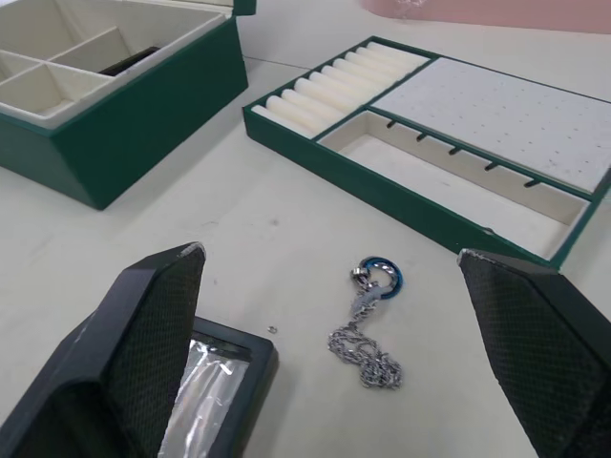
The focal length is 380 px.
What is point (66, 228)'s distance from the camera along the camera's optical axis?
0.224 metres

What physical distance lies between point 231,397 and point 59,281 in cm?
11.7

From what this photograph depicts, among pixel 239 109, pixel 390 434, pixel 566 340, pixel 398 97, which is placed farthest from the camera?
pixel 239 109

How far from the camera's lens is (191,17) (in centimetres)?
30.3

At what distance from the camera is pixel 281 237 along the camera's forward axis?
0.207 m

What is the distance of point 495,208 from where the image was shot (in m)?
0.205

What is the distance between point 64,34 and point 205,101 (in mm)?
214

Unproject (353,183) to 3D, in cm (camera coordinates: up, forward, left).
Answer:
(2.7, 22.1, -2.9)

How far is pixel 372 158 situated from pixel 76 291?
0.186 meters

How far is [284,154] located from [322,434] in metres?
0.172

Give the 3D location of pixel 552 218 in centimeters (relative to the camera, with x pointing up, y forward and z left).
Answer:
(0.6, 19.8, -13.3)

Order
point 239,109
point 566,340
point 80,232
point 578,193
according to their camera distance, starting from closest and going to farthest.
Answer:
1. point 566,340
2. point 578,193
3. point 80,232
4. point 239,109

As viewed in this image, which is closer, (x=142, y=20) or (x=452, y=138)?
(x=452, y=138)

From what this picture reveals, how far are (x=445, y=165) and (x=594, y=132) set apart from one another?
0.286 feet

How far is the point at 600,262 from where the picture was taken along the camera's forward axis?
7.17 inches

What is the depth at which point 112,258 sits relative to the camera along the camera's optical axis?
0.675 feet

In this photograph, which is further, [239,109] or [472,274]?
[239,109]

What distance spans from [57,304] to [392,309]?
0.166m

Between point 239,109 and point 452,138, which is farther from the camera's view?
point 239,109

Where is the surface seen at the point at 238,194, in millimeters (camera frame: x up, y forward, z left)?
(22, 234, 41)

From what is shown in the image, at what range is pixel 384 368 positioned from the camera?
0.503 ft

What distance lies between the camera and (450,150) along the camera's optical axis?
8.74 inches

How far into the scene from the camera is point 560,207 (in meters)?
0.193
